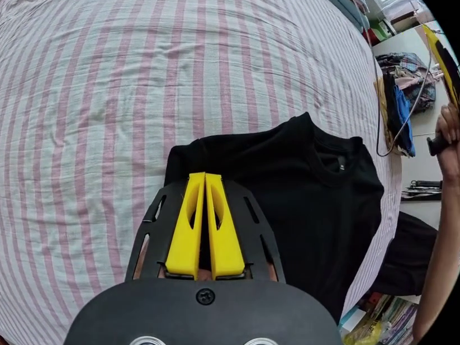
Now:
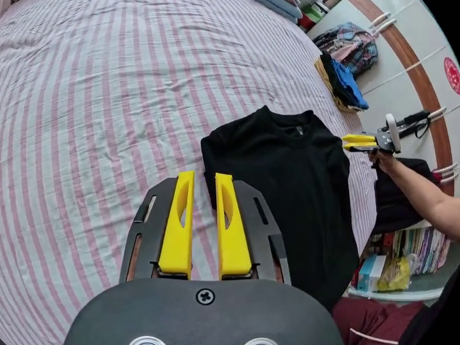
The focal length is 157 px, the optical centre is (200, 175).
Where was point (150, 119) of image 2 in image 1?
[116, 94]
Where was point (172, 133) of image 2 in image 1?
[141, 121]
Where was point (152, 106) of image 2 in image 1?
[127, 75]
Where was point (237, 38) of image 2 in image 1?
[289, 15]
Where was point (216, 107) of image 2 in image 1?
[226, 94]
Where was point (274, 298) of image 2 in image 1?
on the gripper
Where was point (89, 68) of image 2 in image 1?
[73, 21]
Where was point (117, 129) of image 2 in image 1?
[70, 103]
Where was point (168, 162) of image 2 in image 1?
[120, 165]
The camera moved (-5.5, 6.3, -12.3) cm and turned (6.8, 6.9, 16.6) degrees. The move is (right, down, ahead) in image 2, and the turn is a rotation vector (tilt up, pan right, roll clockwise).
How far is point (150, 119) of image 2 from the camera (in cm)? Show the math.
Same point in image 1: (116, 94)
Lens distortion: too large to triangulate
Depth by eye ≈ 29.1 cm
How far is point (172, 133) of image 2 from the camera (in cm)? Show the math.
Same point in image 1: (141, 121)
Lens distortion: too large to triangulate
Depth by eye ≈ 30.0 cm
